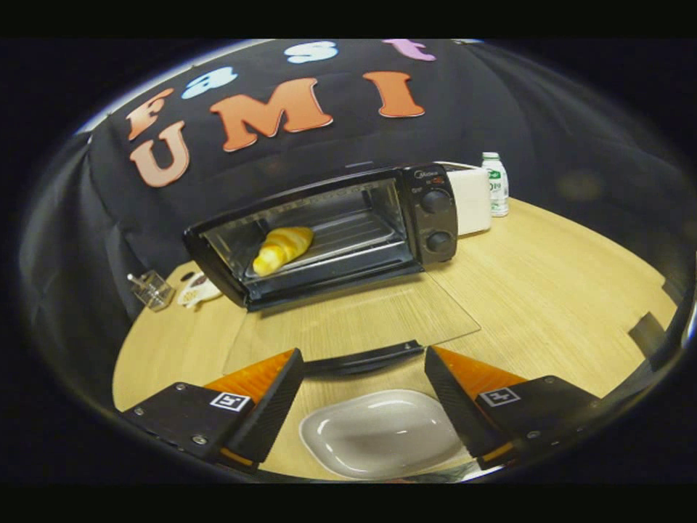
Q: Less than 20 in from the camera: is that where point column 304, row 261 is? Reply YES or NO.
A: YES
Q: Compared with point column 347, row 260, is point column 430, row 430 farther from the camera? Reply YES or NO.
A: NO
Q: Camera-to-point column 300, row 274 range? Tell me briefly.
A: Looks like 14.3 in.
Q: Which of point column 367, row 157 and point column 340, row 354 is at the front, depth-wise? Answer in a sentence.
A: The nearer one is point column 340, row 354.
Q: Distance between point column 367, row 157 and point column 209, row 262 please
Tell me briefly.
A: Straight line: 24.3 in.
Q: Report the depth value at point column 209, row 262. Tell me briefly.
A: Estimated at 12.2 in.
